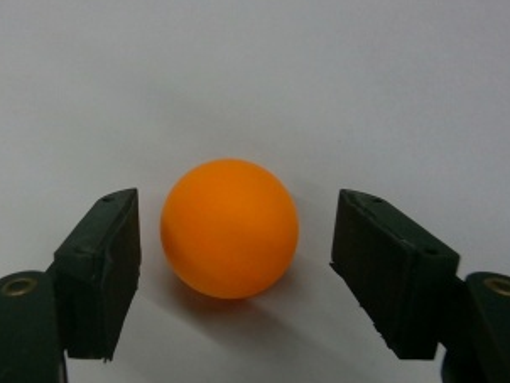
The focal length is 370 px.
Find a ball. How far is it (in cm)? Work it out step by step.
Pixel: (228, 228)
Opposite edges: (229, 159), (229, 299)
Apparent size = 299 - 159 = 140 px
Actual size ≈ 4.0 cm
Distance from the camera = focal length · actual size / apparent size = 370 · 4.0 / 140 = 10.6 cm
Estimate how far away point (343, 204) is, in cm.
9.4
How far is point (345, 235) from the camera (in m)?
0.094
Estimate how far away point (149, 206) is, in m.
0.133
